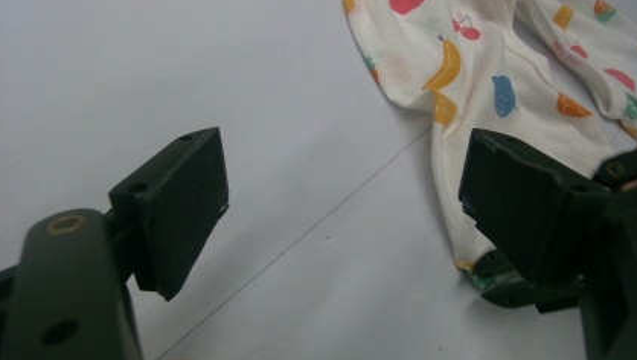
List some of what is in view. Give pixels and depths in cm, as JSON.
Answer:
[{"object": "fruit-print trousers", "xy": [491, 81], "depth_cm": 20.9}]

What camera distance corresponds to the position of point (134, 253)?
0.071m

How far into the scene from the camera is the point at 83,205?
127mm

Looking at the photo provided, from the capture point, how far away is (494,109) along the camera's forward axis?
0.664 feet

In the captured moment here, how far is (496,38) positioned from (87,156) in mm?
257

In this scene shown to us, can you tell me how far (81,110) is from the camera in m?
0.144

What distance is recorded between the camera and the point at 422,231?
160 millimetres

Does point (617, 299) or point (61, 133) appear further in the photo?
point (61, 133)

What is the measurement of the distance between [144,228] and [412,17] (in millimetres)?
231

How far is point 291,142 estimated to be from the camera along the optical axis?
164mm

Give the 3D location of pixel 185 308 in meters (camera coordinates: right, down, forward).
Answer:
(-0.049, 0.047, 0.120)

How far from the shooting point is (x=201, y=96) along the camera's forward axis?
16.3cm

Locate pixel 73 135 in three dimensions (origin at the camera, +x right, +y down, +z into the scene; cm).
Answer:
(-10.3, -1.9, 13.8)

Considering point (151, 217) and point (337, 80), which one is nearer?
point (151, 217)

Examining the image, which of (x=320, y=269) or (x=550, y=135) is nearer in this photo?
(x=320, y=269)

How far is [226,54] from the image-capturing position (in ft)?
0.584

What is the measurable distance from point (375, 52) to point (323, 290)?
0.149 m
